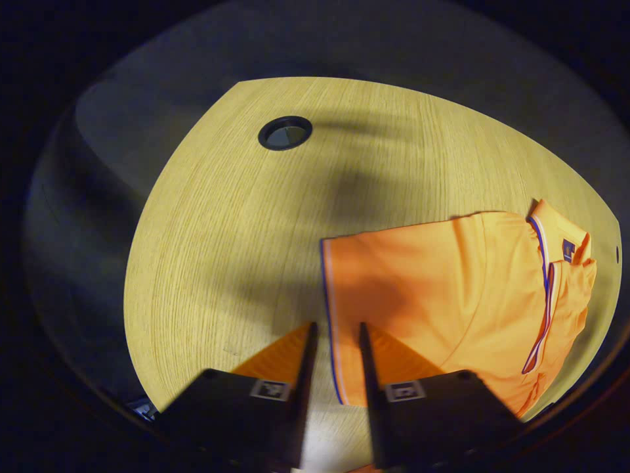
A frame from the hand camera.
### Of the two, the orange polo shirt located at <443, 290> and point <311, 97>, which one is farther back? Reply in plain English.
That would be point <311, 97>.

### Give the depth of point <456, 152> relative to the camera. Reply in plain English.
It's roughly 17.8 cm from the lens.

### Of point <355, 343> and point <389, 200>, which one is farther from the camera? Reply in plain English.
Point <389, 200>, it's more distant.

### How far is point <413, 369> from me, looking through this camera? Reply in plain English.
That's 7.2 cm.

### From where this photo was taken, how far away is point <456, 167>? Reply in plain English.
About 17.3 cm from the camera.

